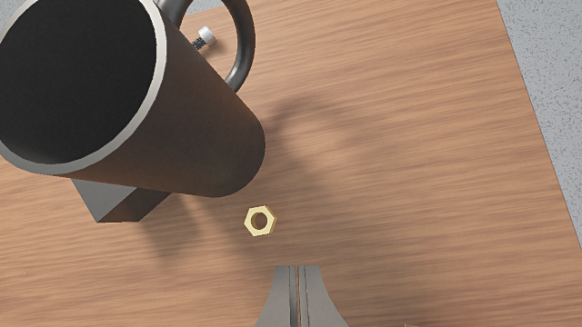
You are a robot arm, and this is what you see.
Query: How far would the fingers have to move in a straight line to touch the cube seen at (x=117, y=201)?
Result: around 11.1 cm
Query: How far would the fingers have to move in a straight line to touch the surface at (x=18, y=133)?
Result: around 10.7 cm
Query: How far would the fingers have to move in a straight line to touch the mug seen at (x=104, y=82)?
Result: around 12.0 cm
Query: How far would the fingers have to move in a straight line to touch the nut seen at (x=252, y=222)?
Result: around 6.8 cm
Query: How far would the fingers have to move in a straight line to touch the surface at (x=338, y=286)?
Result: around 6.6 cm
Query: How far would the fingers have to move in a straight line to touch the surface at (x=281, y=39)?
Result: around 15.3 cm
